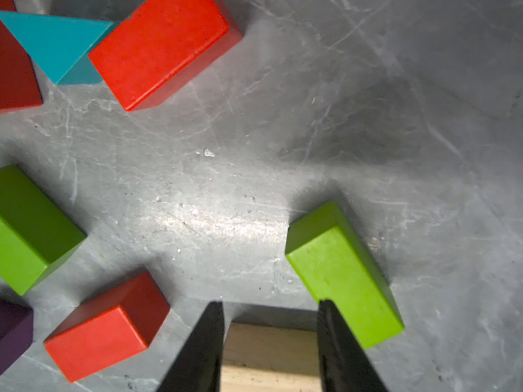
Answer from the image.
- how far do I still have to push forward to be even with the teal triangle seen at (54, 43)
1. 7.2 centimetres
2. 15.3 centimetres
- 1.
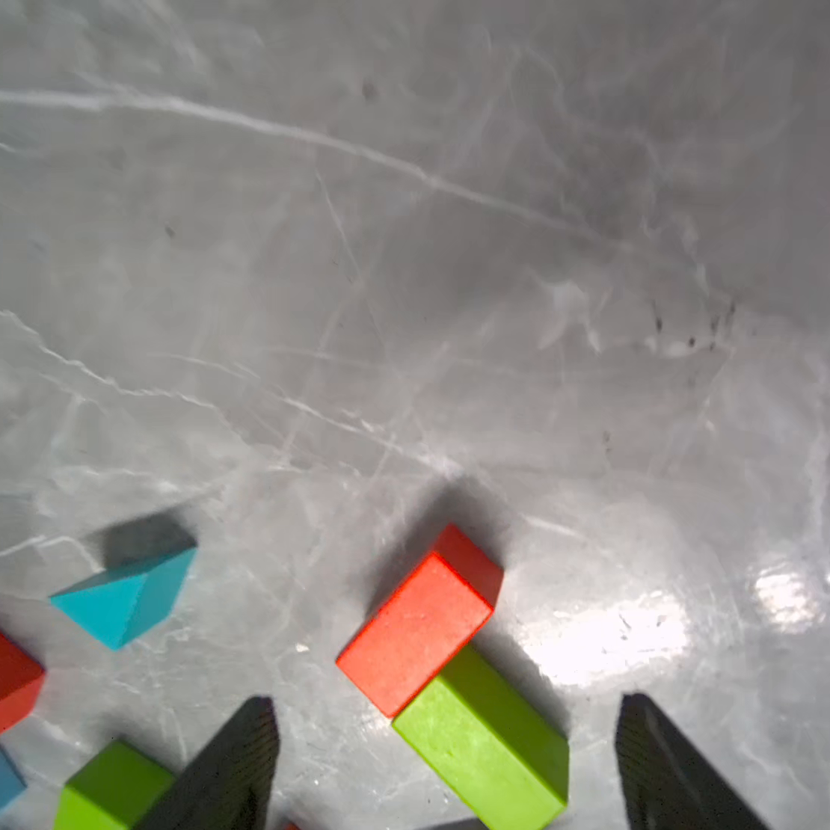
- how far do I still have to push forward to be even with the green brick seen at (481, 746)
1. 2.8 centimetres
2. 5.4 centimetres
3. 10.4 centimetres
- 2.
